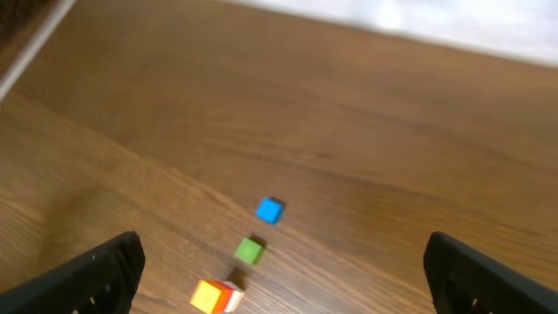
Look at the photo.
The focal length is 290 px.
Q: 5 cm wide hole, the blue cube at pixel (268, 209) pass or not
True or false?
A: True
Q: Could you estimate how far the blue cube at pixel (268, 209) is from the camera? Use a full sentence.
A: The blue cube at pixel (268, 209) appears at a camera distance of 15 in.
